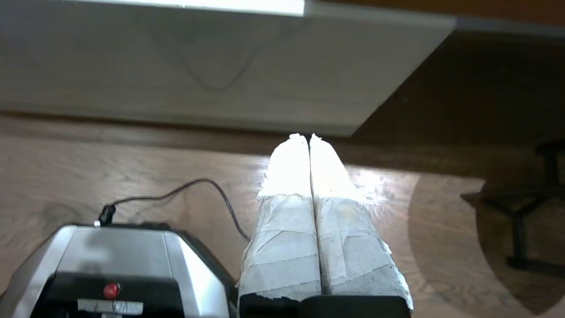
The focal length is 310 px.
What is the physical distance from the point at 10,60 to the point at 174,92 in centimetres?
25.4

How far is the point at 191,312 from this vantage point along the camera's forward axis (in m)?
0.596

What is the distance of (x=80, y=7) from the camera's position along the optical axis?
1.124 feet

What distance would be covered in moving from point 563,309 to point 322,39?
112.5 centimetres

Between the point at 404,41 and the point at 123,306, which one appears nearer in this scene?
the point at 404,41

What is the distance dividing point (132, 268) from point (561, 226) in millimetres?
1238

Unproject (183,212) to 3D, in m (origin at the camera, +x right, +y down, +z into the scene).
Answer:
(-0.289, 0.157, 0.892)

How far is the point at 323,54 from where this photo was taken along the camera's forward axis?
0.412 m

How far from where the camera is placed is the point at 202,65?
1.526ft

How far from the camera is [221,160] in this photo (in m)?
0.921

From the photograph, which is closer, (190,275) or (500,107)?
(190,275)

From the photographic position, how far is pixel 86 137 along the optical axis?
0.919 meters

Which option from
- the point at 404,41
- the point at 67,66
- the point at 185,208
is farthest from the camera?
the point at 185,208

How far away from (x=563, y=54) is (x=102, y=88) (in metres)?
1.373

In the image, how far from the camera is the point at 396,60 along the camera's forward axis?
414 mm

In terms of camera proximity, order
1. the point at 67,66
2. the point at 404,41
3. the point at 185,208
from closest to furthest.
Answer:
the point at 404,41 < the point at 67,66 < the point at 185,208

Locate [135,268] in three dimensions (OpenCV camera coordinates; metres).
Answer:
(-0.299, 0.223, 0.617)

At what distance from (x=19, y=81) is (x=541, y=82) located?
1.429 m

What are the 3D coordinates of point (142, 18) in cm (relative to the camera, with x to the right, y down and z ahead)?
(-16.2, -16.2, 35.5)

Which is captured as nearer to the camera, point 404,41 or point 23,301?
point 404,41

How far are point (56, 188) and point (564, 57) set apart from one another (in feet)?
5.455

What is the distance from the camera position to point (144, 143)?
0.922 metres

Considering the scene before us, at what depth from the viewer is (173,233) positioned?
2.063ft
